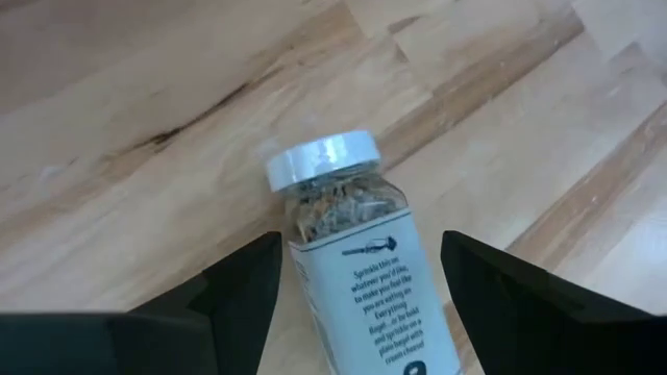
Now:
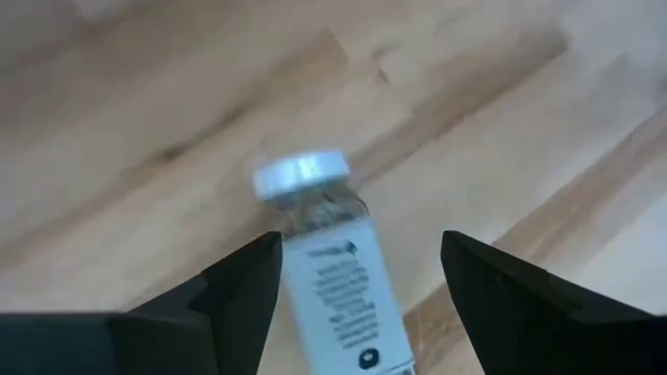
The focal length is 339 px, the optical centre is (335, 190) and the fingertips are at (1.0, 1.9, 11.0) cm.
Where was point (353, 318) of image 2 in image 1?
[396, 326]
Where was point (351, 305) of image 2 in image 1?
[393, 311]
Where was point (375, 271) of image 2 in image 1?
[419, 270]
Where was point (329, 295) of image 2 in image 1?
[368, 300]
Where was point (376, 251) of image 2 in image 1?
[418, 247]
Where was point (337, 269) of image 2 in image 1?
[376, 269]
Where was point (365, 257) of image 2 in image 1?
[406, 255]
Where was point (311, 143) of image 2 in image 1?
[327, 126]
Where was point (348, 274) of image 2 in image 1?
[389, 274]
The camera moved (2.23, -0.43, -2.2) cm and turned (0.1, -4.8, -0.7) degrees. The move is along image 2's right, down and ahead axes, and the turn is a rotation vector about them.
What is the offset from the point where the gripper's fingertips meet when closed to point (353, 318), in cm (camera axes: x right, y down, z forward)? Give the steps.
Match in image 1: (396, 326)
Lens distortion: small
Without the rotation = (396, 326) rotated by (-0.1, 4.8, 0.7) degrees = (424, 330)
Disparity in x = 424 − 353 = 71 px
Pixels from centre = 424 − 335 = 89 px
Depth = (focal length × move right − pixels from centre × move ahead) / disparity = (339 × 2.23 − 89 × (-2.2)) / 71 = (755.97 − (-195.8)) / 71 = 951.77 / 71 = 13.4 cm
Right of the camera = (x − centre x) × depth / focal length = (353 − 335) × 13.4 / 339 = 0.7 cm
Down from the camera = (y − centre y) × depth / focal length = (318 − 190) × 13.4 / 339 = 5.1 cm
Offset = (right, down, depth) − fingertips = (0.7, 5.1, 13.4) − (1.0, 1.9, 11.0) = (-0.3, 3.2, 2.4) cm
Would the fingertips close on that exact spot? no
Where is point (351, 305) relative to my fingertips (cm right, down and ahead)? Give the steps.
Match in image 1: (393, 311)
Lens distortion: small
Without the rotation = (393, 311) rotated by (-0.1, 4.8, 0.7) degrees = (421, 315)
Disparity in x = 421 − 351 = 70 px
Pixels from centre = 421 − 335 = 86 px
Depth = (focal length × move right − pixels from centre × move ahead) / disparity = (339 × 2.23 − 86 × (-2.2)) / 70 = (755.97 − (-189.2)) / 70 = 945.17 / 70 = 13.5 cm
Right of the camera = (x − centre x) × depth / focal length = (351 − 335) × 13.5 / 339 = 0.6 cm
Down from the camera = (y − centre y) × depth / focal length = (305 − 190) × 13.5 / 339 = 4.6 cm
Offset = (right, down, depth) − fingertips = (0.6, 4.6, 13.5) − (1.0, 1.9, 11.0) = (-0.4, 2.7, 2.5) cm
Would the fingertips close on that exact spot? no
